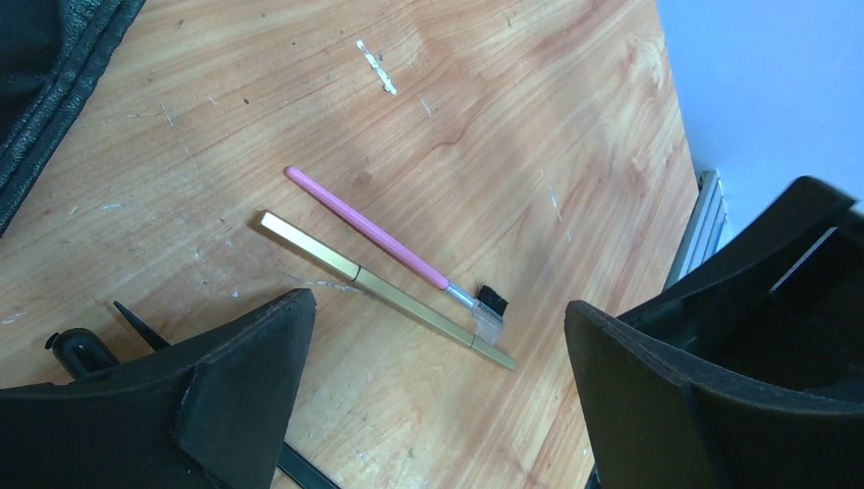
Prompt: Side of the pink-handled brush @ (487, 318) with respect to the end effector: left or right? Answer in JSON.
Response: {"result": "right"}

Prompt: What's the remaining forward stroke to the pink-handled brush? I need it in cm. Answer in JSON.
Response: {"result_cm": 3.4}

